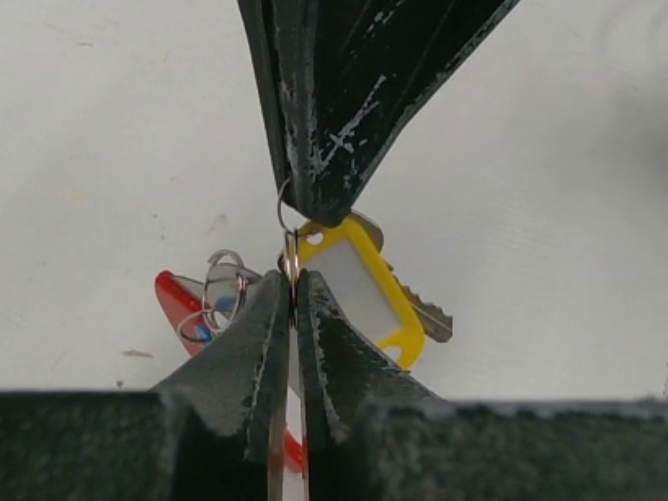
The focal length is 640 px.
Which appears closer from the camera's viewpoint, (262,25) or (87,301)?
(262,25)

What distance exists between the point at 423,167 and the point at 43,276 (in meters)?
0.224

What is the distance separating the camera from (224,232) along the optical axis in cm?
35.5

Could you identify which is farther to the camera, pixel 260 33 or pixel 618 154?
pixel 618 154

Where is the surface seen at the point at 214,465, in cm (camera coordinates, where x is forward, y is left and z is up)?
(4.4, 0.8, -1.5)

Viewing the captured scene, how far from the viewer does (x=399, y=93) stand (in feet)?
0.461

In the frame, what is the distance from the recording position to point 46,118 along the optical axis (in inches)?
16.33

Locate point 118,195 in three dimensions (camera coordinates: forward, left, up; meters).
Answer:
(0.374, 0.129, 0.033)

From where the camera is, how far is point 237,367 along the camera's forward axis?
8.9 cm

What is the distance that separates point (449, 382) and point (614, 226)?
130 mm

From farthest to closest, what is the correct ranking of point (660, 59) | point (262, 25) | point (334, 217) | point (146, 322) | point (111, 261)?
point (660, 59) → point (111, 261) → point (146, 322) → point (334, 217) → point (262, 25)

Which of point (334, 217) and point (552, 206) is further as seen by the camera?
point (552, 206)

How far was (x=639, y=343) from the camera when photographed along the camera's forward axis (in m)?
0.311

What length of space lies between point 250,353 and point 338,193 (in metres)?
0.057

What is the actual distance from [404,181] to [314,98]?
0.815 ft

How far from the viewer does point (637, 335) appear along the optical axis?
1.028 ft

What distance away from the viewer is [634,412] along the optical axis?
3.5cm

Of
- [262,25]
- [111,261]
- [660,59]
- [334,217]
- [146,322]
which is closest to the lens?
[262,25]

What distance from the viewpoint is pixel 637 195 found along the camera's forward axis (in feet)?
1.184

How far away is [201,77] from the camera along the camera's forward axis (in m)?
0.431

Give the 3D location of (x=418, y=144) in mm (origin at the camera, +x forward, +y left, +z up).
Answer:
(388, -51, 65)

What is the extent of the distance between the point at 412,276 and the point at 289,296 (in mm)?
213

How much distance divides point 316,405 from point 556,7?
0.459 m
